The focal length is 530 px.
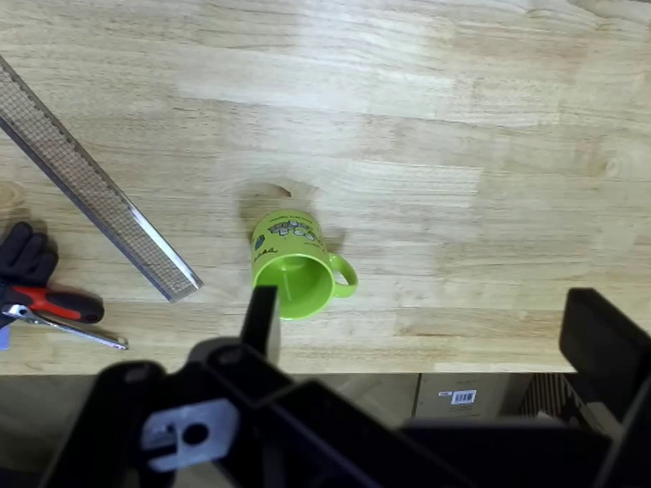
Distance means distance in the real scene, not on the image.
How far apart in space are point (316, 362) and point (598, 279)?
0.402 meters

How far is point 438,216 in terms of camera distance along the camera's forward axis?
635 mm

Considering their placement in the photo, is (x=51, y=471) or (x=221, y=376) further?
(x=221, y=376)

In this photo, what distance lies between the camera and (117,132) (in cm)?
52.8

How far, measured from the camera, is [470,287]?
701mm

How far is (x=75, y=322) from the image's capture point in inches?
25.20

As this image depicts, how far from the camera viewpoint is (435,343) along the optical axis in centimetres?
74.6

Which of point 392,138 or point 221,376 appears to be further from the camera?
point 392,138

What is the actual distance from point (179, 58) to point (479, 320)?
0.508m

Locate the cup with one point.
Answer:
[288, 243]

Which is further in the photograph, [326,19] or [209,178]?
[209,178]

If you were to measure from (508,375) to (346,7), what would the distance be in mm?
1564

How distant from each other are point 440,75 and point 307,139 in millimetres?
152

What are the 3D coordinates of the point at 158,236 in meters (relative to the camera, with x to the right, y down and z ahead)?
(-0.187, -0.009, 0.594)

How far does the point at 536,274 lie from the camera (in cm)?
70.3

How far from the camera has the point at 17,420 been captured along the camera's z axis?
63.60 inches

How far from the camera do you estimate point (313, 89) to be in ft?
1.751

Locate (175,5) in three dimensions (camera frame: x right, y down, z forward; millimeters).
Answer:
(-135, -215, 476)
